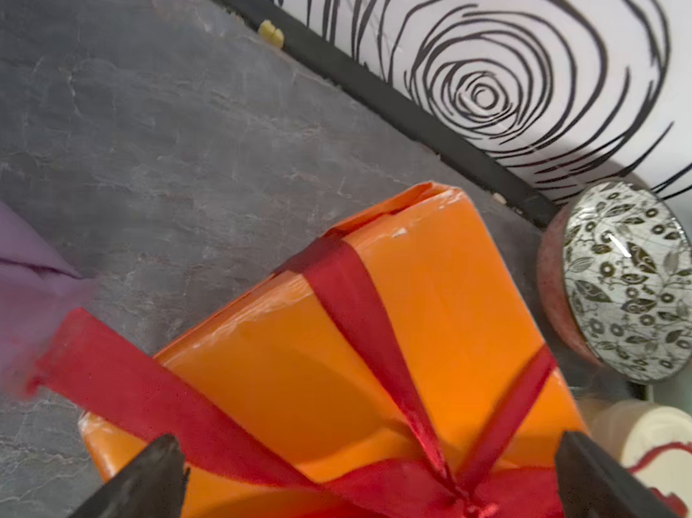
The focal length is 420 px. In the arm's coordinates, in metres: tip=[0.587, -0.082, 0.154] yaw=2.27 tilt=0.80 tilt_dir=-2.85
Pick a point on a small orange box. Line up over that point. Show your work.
Small orange box: at (269, 358)
Where the gripper would land: (321, 416)
Error right in the picture ≈ -0.017 m
Error up in the picture ≈ 0.016 m
Picture right, in the arm's axes = (cos(yaw), sin(yaw)) = (cos(2.27), sin(2.27)) = (-0.644, 0.765)
Picture up, in the arm's axes = (-sin(yaw), cos(yaw)) = (-0.765, -0.644)
Move = error right · picture right + error up · picture up = -0.017 · (-0.644, 0.765) + 0.016 · (-0.765, -0.644) = (-0.001, -0.023) m
New position = tip + move = (0.587, -0.082) + (-0.001, -0.023) = (0.586, -0.105) m
Distance to move = √((-0.001)² + (-0.023)²) = 0.023 m
Lined up to begin with (within 0.02 m)? 0.023 ≥ 0.02, so no
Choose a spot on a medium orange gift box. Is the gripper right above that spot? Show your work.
Medium orange gift box: at (365, 405)
Where the gripper would land: (321, 416)
Error right in the picture ≈ 0.013 m
Error up in the picture ≈ 0.002 m
Picture right, in the arm's axes = (cos(yaw), sin(yaw)) = (cos(2.27), sin(2.27)) = (-0.644, 0.765)
Picture up, in the arm's axes = (-sin(yaw), cos(yaw)) = (-0.765, -0.644)
Move = error right · picture right + error up · picture up = 0.013 · (-0.644, 0.765) + 0.002 · (-0.765, -0.644) = (-0.010, 0.009) m
New position = tip + move = (0.587, -0.082) + (-0.010, 0.009) = (0.577, -0.073) m
Distance to move = √((-0.010)² + 0.009²) = 0.013 m
Lined up (within 0.02 m)? 0.013 < 0.02, so yes
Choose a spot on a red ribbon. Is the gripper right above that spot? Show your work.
Red ribbon: at (406, 501)
Where the gripper would land: (321, 416)
Error right in the picture ≈ 0.022 m
Error up in the picture ≈ -0.021 m
Picture right, in the arm's axes = (cos(yaw), sin(yaw)) = (cos(2.27), sin(2.27)) = (-0.644, 0.765)
Picture up, in the arm's axes = (-sin(yaw), cos(yaw)) = (-0.765, -0.644)
Move = error right · picture right + error up · picture up = 0.022 · (-0.644, 0.765) + (-0.021) · (-0.765, -0.644) = (0.002, 0.030) m
New position = tip + move = (0.587, -0.082) + (0.002, 0.030) = (0.589, -0.052) m
Distance to move = √(0.002² + 0.030²) = 0.030 m
Lined up (within 0.02 m)? 0.030 ≥ 0.02, so no
